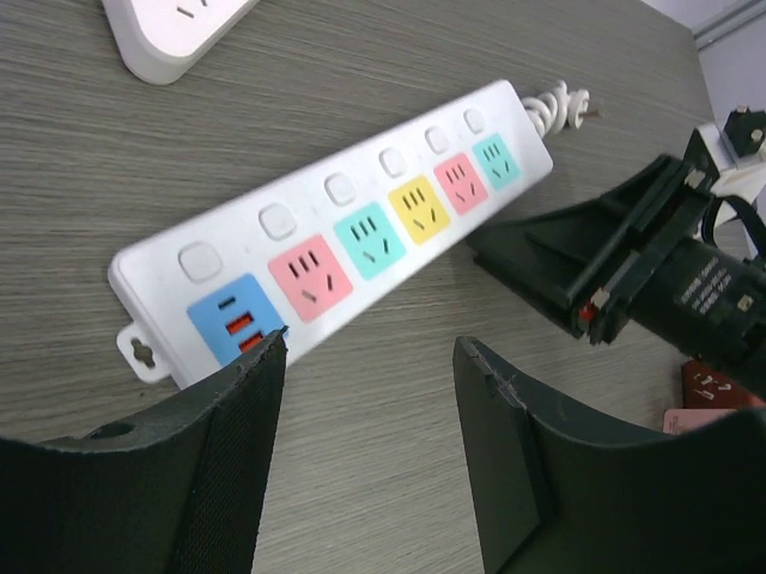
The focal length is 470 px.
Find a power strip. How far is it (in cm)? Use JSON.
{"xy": [299, 254], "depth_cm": 22.9}
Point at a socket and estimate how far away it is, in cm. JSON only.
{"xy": [374, 245], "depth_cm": 25.2}
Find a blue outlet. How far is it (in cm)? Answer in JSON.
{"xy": [235, 316], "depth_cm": 20.6}
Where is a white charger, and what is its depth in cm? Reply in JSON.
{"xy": [163, 36], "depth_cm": 21.1}
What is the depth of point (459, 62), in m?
0.370
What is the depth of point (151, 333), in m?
0.189
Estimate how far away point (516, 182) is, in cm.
32.6
